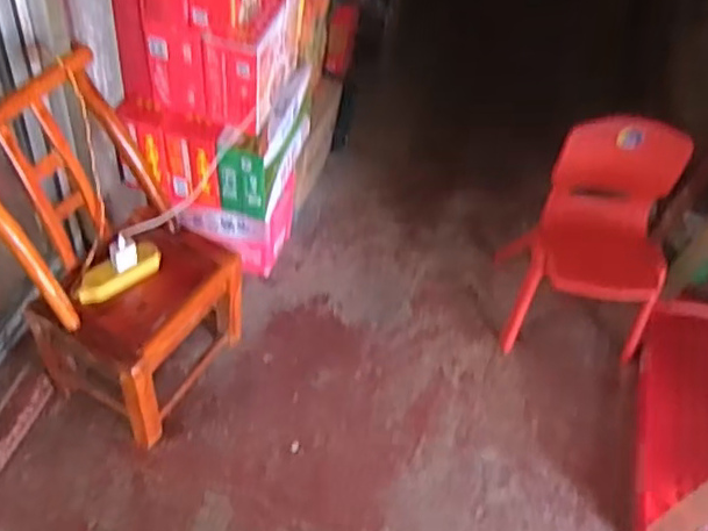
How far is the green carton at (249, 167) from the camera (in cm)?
164.7
